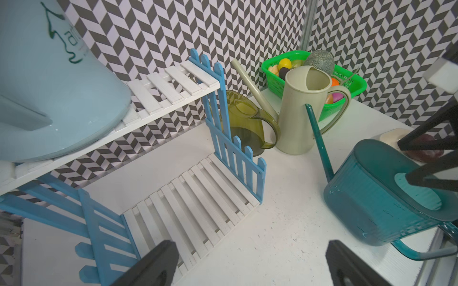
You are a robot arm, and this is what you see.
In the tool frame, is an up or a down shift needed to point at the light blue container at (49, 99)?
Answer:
up
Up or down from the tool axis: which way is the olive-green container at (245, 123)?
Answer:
down
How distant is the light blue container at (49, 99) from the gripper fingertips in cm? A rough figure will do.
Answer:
20 cm
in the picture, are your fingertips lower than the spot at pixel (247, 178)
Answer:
yes
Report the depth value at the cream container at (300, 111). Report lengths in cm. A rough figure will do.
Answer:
42 cm
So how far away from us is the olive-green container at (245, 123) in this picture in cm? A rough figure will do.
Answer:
49 cm
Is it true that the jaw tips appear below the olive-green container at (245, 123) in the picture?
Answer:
yes
